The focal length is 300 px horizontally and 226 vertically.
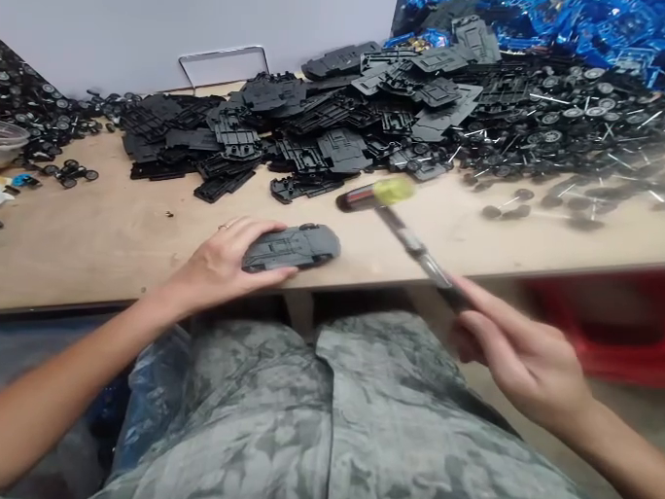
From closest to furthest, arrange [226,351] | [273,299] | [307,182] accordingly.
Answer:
[307,182], [226,351], [273,299]

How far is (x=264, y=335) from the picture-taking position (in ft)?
1.53

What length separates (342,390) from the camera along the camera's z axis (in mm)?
270

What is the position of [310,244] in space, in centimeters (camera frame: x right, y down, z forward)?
(-2.6, -0.9, 35.3)

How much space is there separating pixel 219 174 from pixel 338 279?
0.25 meters

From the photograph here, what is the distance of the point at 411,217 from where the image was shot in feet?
1.33

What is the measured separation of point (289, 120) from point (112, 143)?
0.32m

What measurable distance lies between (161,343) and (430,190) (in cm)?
64.3

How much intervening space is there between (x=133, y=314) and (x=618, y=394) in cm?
136.0

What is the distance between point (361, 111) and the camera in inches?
16.17

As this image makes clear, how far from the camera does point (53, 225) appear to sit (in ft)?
1.26

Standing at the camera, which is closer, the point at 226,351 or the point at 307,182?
the point at 307,182

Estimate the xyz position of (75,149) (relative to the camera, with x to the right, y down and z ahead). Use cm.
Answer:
(-44.2, -22.4, 43.4)

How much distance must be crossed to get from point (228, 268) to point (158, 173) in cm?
27.3

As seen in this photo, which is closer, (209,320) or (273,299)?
(209,320)

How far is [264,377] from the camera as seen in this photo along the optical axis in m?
0.34

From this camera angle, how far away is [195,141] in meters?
0.41

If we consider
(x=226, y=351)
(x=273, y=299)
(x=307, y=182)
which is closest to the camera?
(x=307, y=182)

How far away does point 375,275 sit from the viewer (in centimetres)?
36.6

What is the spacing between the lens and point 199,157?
0.41 meters

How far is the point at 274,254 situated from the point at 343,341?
0.16 m

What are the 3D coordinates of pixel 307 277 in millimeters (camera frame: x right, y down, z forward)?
(-30, 40, 353)
